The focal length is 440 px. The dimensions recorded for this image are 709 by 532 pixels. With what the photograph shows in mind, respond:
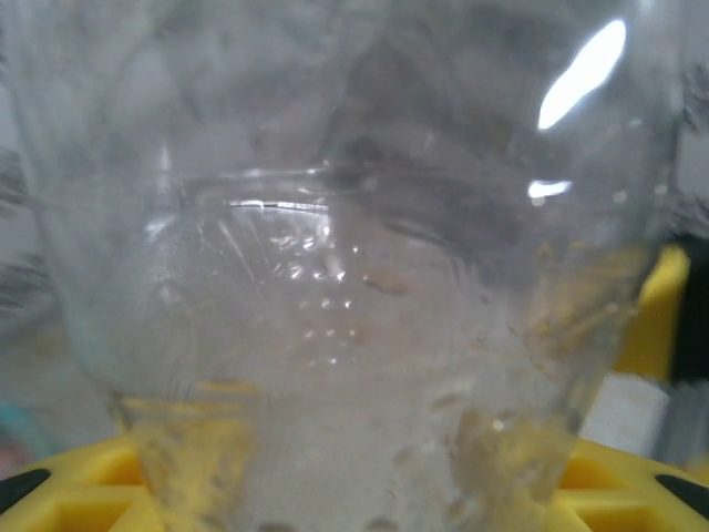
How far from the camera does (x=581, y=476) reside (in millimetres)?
70

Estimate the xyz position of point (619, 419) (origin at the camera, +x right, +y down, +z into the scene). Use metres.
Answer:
(0.368, 0.202, 0.582)

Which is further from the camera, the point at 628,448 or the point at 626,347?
the point at 628,448

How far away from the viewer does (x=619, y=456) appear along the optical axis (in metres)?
0.071

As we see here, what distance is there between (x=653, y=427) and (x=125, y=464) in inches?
27.54

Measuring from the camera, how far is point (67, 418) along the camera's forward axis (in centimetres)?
50.9

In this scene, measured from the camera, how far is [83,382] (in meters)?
0.541

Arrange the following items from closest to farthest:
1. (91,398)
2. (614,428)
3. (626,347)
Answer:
(626,347), (91,398), (614,428)

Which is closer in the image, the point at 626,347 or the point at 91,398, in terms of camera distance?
the point at 626,347

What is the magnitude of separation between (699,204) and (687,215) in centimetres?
2.0

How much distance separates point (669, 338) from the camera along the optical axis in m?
0.168

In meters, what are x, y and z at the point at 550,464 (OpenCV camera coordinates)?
(0.034, 0.033, 0.073)

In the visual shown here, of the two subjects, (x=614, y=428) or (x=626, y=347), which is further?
(x=614, y=428)

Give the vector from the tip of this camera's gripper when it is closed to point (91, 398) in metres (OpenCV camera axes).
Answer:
(-0.314, 0.123, 0.435)

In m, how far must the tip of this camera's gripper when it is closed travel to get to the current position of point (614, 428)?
0.620

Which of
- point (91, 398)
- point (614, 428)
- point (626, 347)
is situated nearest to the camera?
point (626, 347)

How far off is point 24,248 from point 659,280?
632 mm

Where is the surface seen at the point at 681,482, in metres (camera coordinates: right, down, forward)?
(0.049, 0.031, 0.063)

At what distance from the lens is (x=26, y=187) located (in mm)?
495

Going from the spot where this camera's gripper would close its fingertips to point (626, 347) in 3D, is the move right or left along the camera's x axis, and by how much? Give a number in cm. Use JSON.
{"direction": "right", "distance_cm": 11.2}

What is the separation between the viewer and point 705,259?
156 millimetres

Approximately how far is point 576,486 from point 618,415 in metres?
0.633

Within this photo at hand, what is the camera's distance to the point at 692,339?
0.168 m

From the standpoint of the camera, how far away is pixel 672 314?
0.538 ft

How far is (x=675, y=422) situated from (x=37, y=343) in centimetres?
86.5

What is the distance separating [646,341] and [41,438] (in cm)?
59.0
